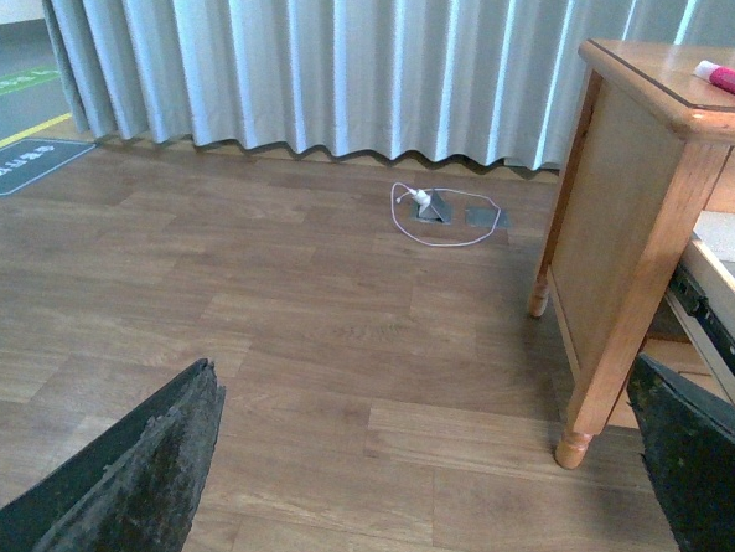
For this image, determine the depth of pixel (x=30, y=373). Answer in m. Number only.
0.848
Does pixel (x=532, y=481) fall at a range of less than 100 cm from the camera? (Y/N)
Y
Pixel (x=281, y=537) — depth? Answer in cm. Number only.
61.9
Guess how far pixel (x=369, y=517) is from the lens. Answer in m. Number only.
0.645
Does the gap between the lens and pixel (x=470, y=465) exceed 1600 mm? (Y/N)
N
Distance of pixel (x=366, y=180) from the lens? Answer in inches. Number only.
62.3
